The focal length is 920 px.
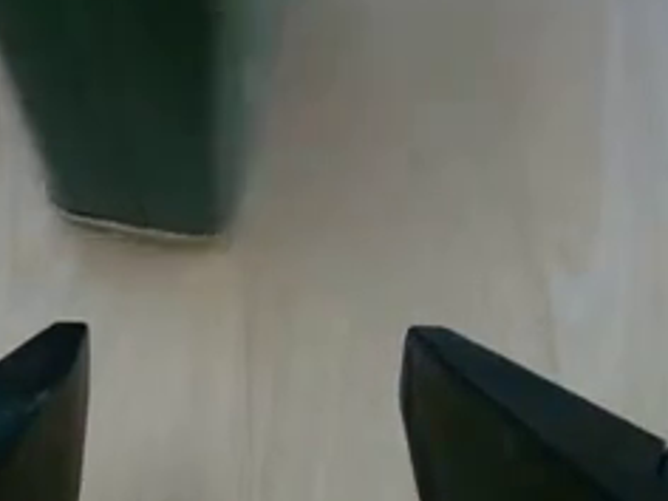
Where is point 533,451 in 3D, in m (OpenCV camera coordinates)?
(0.015, 0.016, 0.079)

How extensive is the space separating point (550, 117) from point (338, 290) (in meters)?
0.049

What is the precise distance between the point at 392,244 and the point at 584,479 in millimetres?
85

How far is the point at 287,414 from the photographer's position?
0.143 m

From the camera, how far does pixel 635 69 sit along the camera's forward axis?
0.173 m

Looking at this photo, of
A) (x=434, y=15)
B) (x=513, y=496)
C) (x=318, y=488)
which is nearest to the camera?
(x=513, y=496)

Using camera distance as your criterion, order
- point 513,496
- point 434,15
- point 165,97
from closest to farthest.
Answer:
1. point 513,496
2. point 165,97
3. point 434,15

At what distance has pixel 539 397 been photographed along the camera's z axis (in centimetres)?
9.0

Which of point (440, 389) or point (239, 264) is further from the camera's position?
point (239, 264)

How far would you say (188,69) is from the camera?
9.9 centimetres

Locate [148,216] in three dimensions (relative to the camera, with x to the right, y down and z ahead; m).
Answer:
(-0.029, -0.005, 0.143)

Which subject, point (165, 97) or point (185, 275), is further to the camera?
point (185, 275)

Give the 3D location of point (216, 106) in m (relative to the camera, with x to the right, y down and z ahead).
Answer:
(-0.014, -0.017, 0.108)

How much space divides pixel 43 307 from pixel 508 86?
8.9cm

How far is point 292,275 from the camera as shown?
0.152m

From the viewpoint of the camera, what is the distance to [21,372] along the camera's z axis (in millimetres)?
88

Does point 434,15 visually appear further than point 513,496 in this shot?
Yes

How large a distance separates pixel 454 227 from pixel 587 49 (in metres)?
0.043

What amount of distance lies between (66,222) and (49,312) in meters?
0.016

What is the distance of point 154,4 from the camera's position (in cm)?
8.8

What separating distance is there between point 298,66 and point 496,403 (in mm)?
95

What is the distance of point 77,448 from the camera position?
0.322 feet

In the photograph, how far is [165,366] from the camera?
14.4cm
